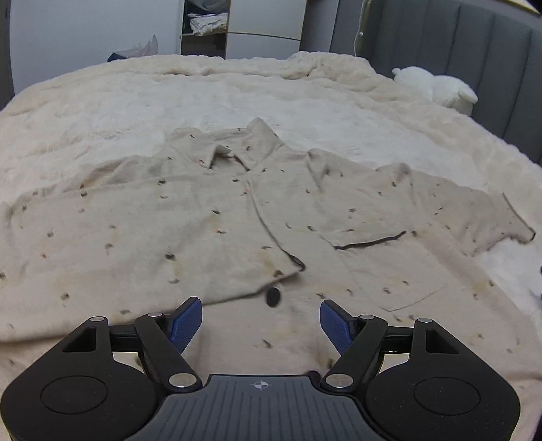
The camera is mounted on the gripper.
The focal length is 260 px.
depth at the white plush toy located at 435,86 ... 82.8 cm
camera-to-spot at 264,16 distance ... 156.6 cm
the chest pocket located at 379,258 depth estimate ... 23.8 cm
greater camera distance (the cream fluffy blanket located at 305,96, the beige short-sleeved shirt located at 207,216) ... The cream fluffy blanket
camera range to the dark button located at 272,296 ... 19.1 cm
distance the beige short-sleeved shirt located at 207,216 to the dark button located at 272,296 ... 10.2 cm
